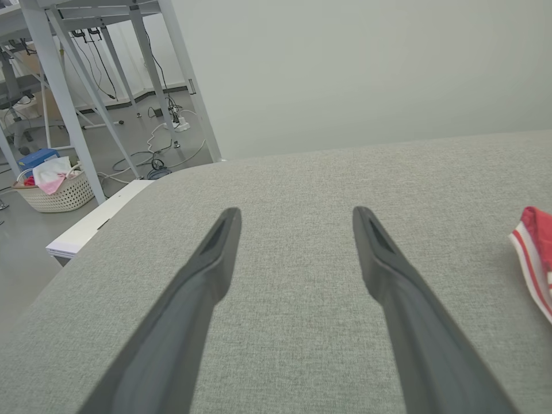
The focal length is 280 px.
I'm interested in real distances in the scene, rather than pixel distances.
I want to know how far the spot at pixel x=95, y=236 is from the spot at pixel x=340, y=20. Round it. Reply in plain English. The real-world distance between the spot at pixel x=95, y=236 and the spot at pixel x=340, y=20 is approximately 58 centimetres.
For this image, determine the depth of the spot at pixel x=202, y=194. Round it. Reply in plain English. The camera is separated from the spot at pixel x=202, y=194 by 40 centimetres.
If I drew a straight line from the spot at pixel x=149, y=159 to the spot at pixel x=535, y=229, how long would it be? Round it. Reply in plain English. distance from the spot at pixel x=149, y=159 to the spot at pixel x=535, y=229 is roughly 169 centimetres
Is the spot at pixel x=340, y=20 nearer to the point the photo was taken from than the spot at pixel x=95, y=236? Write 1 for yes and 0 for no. 0
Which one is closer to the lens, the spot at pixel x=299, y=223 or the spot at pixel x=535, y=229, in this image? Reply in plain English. Of the two, the spot at pixel x=299, y=223 and the spot at pixel x=535, y=229, the one nearest the camera is the spot at pixel x=535, y=229.
